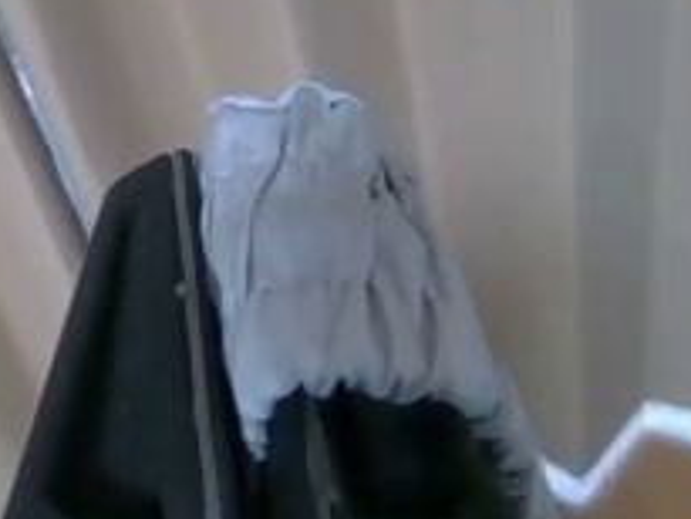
Point (618, 278) is less than 60 centimetres from camera, true? Yes or no?
no
Range to point (5, 271), in cm?
Its depth is about 99.7 centimetres.
What's the z-distance of point (335, 18) from the camera, in cm?
Depth: 83.9 centimetres.
please estimate depth for point (665, 379)
Give it in cm.
Estimated at 125.1 centimetres.
Give me the range from the camera to point (1, 48). Give it in cm.
It's roughly 77.8 centimetres from the lens.
Judging by depth only, is point (648, 251) nearer to the viewer than point (507, 38)? Yes or no?
no
